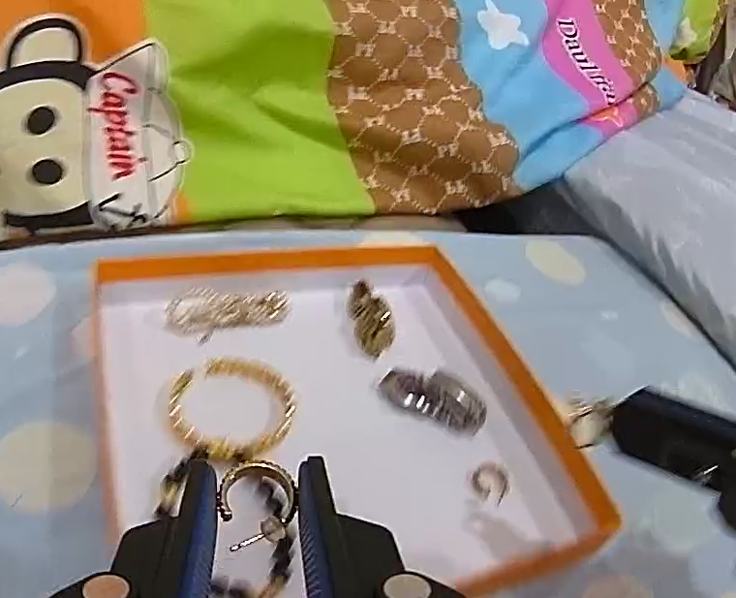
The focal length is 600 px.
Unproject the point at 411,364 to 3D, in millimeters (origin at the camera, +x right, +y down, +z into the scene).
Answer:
(24, 36, 328)

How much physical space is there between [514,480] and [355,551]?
215 mm

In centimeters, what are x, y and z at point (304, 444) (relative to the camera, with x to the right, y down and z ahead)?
(-2.8, 6.7, 27.0)

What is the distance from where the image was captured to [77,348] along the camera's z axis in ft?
0.91

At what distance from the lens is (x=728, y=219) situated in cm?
52.9

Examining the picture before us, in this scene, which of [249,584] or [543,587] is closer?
[249,584]

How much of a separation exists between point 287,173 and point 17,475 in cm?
31.8

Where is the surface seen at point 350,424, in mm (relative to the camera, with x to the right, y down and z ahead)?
(-8, 61, 287)

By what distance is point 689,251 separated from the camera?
0.45m

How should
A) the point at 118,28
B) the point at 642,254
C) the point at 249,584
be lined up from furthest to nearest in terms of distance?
1. the point at 642,254
2. the point at 118,28
3. the point at 249,584

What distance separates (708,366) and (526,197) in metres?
0.23

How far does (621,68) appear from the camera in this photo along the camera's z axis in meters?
0.65

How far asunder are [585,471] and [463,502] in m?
0.06

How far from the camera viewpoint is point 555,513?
270mm

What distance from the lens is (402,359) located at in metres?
0.33

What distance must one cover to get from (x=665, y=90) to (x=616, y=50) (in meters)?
0.16

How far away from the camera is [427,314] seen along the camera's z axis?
1.198ft

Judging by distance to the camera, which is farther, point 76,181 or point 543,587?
point 76,181

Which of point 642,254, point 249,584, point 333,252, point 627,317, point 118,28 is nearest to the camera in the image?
point 249,584

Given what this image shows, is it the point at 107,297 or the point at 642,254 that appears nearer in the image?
the point at 107,297

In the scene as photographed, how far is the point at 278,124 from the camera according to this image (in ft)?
1.53

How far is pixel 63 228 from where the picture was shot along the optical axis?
0.37m

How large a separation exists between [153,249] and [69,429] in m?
0.14
